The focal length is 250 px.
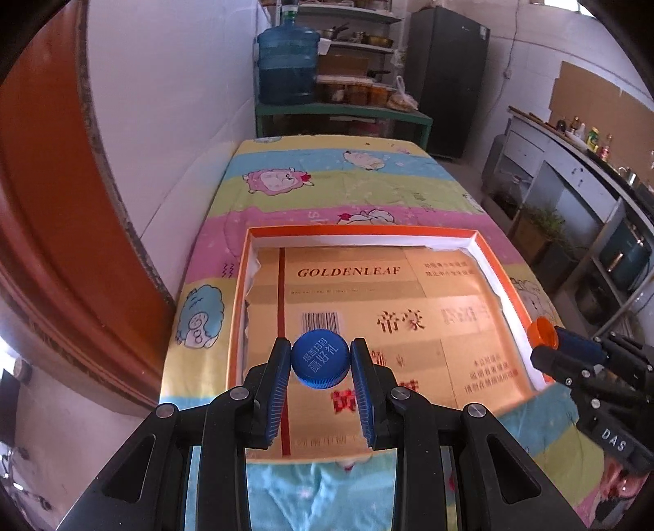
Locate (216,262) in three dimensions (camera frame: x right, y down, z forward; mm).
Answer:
(-126, -20, 278)

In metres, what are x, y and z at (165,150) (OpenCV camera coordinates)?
(-0.183, -0.150, 0.223)

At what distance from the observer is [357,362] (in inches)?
4.09

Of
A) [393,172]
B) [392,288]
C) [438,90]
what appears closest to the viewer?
[392,288]

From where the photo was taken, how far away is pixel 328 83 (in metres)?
0.872

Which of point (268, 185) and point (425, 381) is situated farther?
point (268, 185)

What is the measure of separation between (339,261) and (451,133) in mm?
2291

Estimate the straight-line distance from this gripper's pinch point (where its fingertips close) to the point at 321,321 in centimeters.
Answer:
9.5

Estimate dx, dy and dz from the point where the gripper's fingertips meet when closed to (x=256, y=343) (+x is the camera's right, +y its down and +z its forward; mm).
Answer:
(-57, 20, 78)

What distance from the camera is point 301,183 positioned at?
0.408 m

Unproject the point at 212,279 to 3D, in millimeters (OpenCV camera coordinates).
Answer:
(-122, 0, 261)

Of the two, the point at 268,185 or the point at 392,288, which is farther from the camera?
the point at 268,185

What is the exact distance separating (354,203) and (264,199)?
0.455 ft

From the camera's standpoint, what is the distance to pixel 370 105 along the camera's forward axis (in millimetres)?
963

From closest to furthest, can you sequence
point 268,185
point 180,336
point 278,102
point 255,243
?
point 180,336
point 255,243
point 268,185
point 278,102

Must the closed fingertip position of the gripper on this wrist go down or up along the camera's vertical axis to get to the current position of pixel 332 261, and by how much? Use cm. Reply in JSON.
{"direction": "up", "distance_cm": 5.5}

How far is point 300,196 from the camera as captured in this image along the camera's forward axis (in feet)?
1.244

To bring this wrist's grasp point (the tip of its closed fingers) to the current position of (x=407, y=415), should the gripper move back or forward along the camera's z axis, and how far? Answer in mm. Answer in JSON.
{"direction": "back", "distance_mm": 61}

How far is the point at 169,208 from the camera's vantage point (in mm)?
250

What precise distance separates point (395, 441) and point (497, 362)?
21.4 cm

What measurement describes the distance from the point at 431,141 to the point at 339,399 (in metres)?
2.337

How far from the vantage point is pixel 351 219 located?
0.344 metres

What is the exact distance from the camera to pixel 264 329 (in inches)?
8.56

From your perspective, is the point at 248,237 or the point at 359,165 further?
the point at 359,165

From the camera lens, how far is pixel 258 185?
0.401 metres

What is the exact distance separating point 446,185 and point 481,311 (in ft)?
1.075

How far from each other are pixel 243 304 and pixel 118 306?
0.389ft
